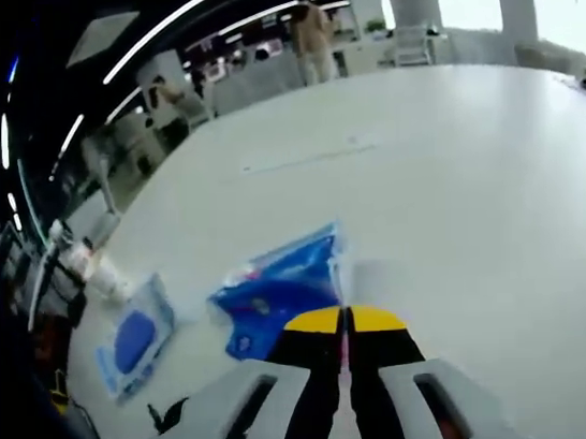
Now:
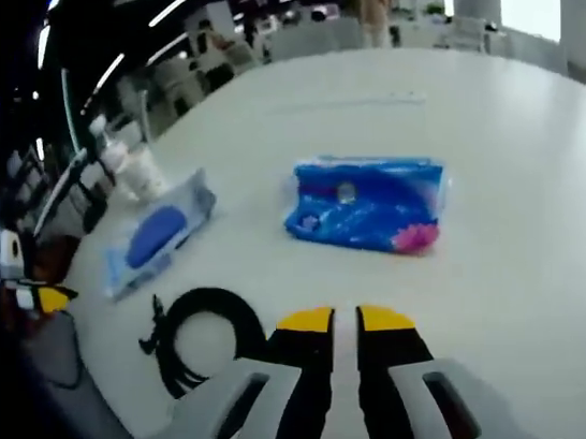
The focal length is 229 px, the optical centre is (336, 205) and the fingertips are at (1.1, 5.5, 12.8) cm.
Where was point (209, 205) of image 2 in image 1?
[171, 316]
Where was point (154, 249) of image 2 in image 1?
[135, 358]
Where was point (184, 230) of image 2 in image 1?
[156, 340]
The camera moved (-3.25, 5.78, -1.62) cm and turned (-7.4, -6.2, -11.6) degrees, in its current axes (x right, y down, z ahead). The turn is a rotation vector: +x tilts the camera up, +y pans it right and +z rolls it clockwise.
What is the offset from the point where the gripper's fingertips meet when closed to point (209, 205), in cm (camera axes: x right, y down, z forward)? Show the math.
In image 1: (171, 316)
Lens distortion: too large to triangulate
Depth ≈ 21.6 cm
Right of the camera ≈ -13.5 cm
Down from the camera ≈ 0.1 cm
From the fingertips = (right, down, depth) − fingertips = (-13.5, 0.1, 21.6) − (1.1, 5.5, 12.8) = (-14.6, -5.4, 8.8) cm
Is that point where the fingertips would close? no
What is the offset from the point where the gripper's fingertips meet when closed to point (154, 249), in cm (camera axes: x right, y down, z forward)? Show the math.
In image 1: (135, 358)
Lens distortion: too large to triangulate
Depth ≈ 20.0 cm
Right of the camera ≈ -21.4 cm
Down from the camera ≈ 5.2 cm
From the fingertips = (right, down, depth) − fingertips = (-21.4, 5.2, 20.0) − (1.1, 5.5, 12.8) = (-22.5, -0.3, 7.2) cm
Is that point where the fingertips would close? no
